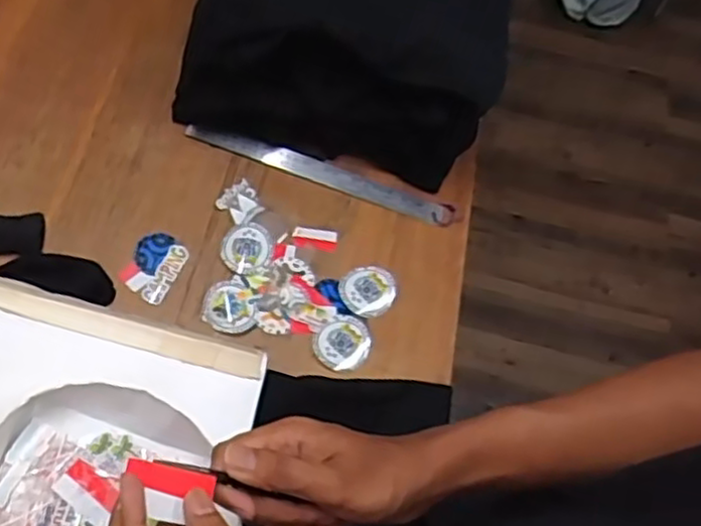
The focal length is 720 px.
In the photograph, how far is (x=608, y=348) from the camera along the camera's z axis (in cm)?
179.2

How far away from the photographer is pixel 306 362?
0.773 metres

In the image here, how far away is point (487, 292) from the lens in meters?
1.777

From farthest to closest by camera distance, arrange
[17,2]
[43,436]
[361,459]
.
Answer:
1. [17,2]
2. [43,436]
3. [361,459]

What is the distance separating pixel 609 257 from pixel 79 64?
1.459 metres

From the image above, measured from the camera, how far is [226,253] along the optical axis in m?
0.816

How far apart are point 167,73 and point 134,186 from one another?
171mm

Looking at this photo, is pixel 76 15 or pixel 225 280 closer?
pixel 225 280

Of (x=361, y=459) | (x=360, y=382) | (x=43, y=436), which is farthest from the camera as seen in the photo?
(x=360, y=382)

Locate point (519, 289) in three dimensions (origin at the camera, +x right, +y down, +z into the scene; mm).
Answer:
(394, 68, 1809)

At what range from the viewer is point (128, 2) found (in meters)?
0.962

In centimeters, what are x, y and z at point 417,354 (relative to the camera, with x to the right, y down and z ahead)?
(7.2, 10.3, 82.2)

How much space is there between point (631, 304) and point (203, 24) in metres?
1.442

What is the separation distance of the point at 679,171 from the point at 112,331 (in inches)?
75.01

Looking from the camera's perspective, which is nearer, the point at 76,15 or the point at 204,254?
the point at 204,254

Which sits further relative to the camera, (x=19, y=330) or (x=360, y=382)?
(x=360, y=382)

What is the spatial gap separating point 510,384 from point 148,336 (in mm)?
1264

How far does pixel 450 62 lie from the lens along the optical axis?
791 mm

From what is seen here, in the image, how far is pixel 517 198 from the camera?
1.929 m

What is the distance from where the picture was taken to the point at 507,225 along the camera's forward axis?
1889 mm

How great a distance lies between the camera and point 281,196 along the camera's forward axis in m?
0.868

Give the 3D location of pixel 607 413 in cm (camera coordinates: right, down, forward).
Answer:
(15.4, 9.3, 46.5)

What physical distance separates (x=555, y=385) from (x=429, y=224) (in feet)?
3.195
